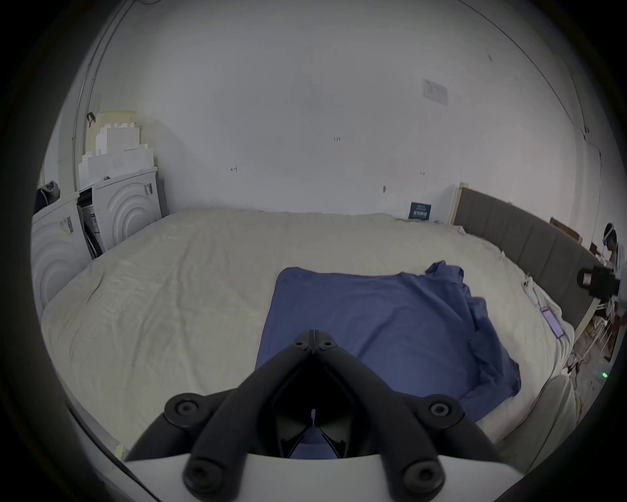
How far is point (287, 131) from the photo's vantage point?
94.3 cm

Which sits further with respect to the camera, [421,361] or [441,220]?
[441,220]

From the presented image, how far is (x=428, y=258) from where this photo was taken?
2.060 ft

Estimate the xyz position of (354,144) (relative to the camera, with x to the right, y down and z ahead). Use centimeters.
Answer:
(24.1, -64.3, 98.3)

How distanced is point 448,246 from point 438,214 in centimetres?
59.1

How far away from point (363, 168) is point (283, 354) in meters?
1.17

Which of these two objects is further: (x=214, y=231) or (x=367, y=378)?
(x=214, y=231)

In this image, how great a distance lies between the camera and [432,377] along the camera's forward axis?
0.787 ft

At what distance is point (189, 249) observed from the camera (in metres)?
0.58

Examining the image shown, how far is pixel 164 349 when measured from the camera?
24.7 centimetres

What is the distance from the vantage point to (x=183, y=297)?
37.6 cm

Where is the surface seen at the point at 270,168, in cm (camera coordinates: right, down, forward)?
(-26.6, -51.0, 104.6)

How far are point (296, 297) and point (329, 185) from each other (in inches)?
33.90

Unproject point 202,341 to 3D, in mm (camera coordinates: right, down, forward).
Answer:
(-214, 173, 288)

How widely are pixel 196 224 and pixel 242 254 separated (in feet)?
1.47

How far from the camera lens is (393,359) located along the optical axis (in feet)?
0.93

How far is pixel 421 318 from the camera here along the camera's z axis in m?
0.37

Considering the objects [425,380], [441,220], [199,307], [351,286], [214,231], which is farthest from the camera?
[441,220]

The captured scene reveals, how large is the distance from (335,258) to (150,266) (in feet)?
2.07

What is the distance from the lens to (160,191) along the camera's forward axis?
104.8 centimetres

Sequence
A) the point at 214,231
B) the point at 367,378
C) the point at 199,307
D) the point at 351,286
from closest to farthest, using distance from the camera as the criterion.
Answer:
the point at 367,378
the point at 199,307
the point at 351,286
the point at 214,231

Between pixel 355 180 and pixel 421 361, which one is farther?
pixel 355 180

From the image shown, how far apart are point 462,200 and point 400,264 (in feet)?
3.05
